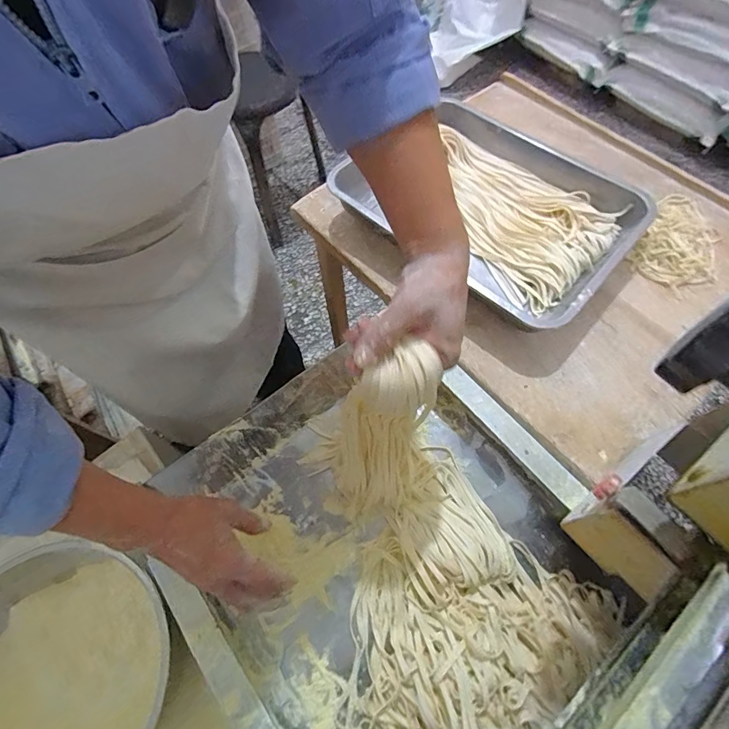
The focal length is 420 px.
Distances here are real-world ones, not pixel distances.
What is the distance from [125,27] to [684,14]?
199.9cm

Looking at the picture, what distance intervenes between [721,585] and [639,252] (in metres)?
0.523

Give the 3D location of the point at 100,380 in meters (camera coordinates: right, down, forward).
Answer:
(-0.368, 0.023, 0.579)

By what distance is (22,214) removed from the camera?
0.219m

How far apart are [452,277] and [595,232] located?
0.408m

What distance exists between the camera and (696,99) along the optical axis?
1520mm

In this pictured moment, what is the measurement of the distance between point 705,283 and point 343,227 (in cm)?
52.7

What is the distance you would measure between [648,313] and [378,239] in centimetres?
39.4

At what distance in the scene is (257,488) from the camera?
1.733 ft

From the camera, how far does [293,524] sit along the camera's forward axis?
513mm

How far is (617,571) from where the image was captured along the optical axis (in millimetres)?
407

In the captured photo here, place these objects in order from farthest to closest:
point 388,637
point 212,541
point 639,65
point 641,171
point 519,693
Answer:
point 639,65 → point 641,171 → point 388,637 → point 519,693 → point 212,541

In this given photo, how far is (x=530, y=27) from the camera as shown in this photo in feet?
5.928

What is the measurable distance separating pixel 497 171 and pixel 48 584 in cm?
84.6

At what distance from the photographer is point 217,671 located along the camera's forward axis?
0.401 m

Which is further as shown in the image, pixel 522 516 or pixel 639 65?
pixel 639 65

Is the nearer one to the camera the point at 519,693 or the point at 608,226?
the point at 519,693

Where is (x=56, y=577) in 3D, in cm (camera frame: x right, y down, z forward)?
(-38.0, 26.2, 51.2)

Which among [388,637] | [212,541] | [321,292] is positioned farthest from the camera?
[321,292]

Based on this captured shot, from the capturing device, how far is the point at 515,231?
24.48 inches

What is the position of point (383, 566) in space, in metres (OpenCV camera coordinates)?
(0.022, 0.235, 0.484)

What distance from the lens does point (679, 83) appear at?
5.070 feet

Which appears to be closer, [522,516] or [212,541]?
[212,541]
